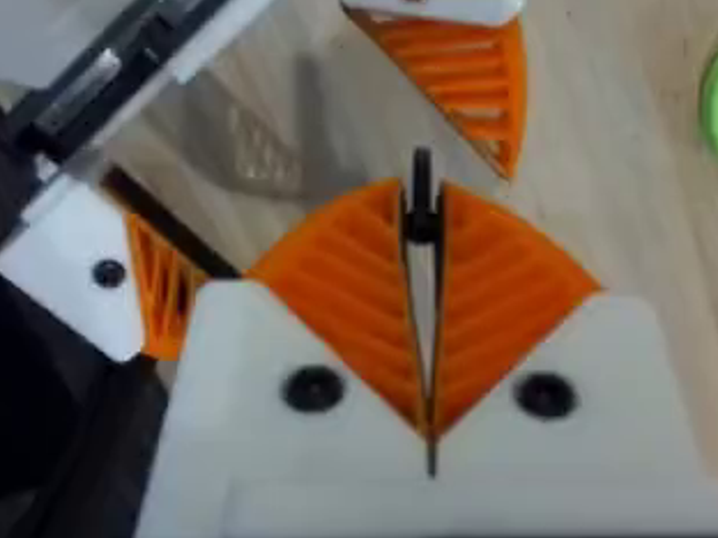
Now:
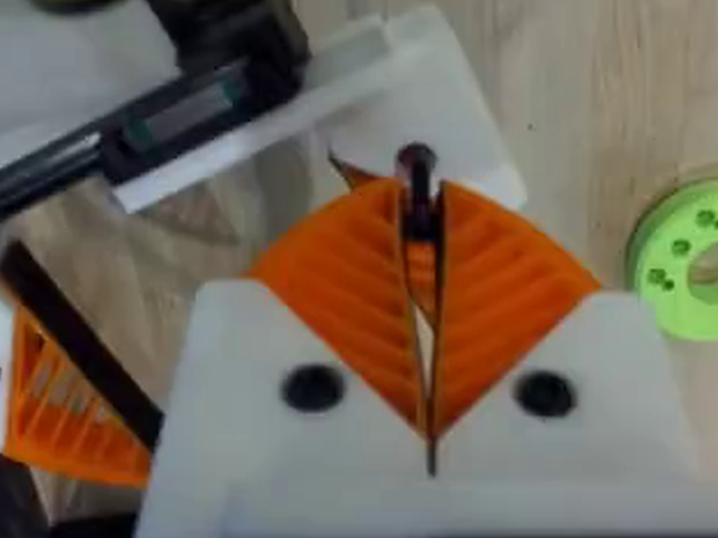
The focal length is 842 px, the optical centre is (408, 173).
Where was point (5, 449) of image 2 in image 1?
[146, 348]
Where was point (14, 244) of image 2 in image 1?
[112, 157]
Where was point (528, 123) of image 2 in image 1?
[564, 8]
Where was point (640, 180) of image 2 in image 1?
[691, 37]
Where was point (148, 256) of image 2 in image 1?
[254, 225]
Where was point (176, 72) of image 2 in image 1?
out of view
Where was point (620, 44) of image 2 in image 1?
out of view
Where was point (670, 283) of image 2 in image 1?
out of view
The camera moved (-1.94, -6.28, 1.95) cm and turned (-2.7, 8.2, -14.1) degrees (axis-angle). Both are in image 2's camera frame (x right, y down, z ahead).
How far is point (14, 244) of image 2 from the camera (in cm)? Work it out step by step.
In image 1: (112, 157)
Lens distortion: small
Without the rotation = (112, 157) rotated by (2.7, -8.2, 14.1) degrees = (-13, 23)
Disparity in y = 23 - 244 = -221 px
Pixels from centre = 23 - 173 = -150 px
Depth = (focal length · move down - pixels from centre · move ahead) / disparity = (842 · (-6.28) - (-150) · 1.95) / (-221) = (-5287.76 - (-292.5)) / (-221) = -4995.26 / (-221) = 22.6 cm
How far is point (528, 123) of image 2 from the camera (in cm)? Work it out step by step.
In image 1: (564, 8)
Lens distortion: small
Without the rotation = (564, 8) rotated by (2.7, -8.2, 14.1) degrees = (484, -2)
Disparity in y = -2 - 123 = -125 px
Pixels from centre = -2 - 173 = -175 px
Depth = (focal length · move down - pixels from centre · move ahead) / disparity = (842 · (-6.28) - (-175) · 1.95) / (-125) = (-5287.76 - (-341.25)) / (-125) = -4946.51 / (-125) = 39.6 cm
